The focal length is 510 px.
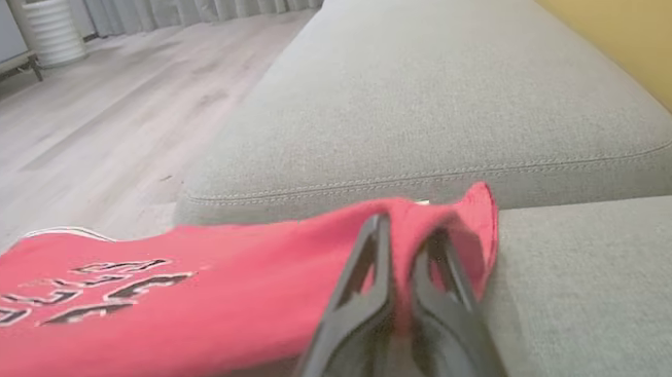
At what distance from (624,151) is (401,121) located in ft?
0.731

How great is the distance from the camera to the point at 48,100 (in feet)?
8.105

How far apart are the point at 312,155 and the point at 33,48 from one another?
2863 millimetres

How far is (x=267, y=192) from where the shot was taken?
51.6 centimetres

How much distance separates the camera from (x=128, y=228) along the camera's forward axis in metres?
1.212

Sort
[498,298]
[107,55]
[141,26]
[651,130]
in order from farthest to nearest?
[141,26] > [107,55] > [651,130] > [498,298]

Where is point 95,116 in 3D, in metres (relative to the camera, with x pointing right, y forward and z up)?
(-0.929, 2.084, 0.280)

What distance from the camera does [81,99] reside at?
7.756 ft

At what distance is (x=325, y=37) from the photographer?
36.27 inches

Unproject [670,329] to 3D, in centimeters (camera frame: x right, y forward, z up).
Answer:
(15.1, 21.2, -6.4)

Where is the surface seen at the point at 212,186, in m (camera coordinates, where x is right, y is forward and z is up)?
(-0.126, 0.541, 0.002)

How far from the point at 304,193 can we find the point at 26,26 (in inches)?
115.01

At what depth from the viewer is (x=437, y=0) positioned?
1.068 m

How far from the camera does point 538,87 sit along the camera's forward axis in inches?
21.75

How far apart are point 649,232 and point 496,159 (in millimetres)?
199

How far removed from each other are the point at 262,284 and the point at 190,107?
190.5 cm

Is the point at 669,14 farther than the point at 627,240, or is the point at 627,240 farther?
the point at 669,14

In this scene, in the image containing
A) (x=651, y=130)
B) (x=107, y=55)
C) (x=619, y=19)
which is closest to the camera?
(x=651, y=130)

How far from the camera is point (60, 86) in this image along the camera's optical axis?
266.5 cm

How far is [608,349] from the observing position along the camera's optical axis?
20.9 cm

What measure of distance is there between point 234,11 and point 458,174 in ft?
11.470

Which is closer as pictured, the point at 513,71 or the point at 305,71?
the point at 513,71

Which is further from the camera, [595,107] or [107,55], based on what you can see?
[107,55]
